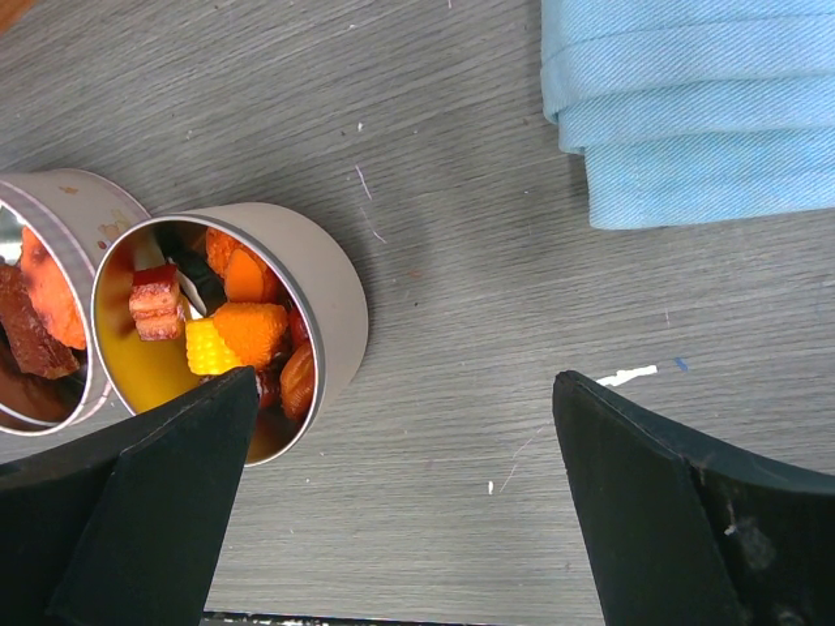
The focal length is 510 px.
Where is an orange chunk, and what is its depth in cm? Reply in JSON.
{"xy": [251, 329], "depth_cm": 23.3}
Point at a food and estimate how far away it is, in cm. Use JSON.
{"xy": [50, 294], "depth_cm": 28.2}
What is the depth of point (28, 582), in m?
0.064
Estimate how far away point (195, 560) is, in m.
0.108
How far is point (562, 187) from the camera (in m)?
0.219
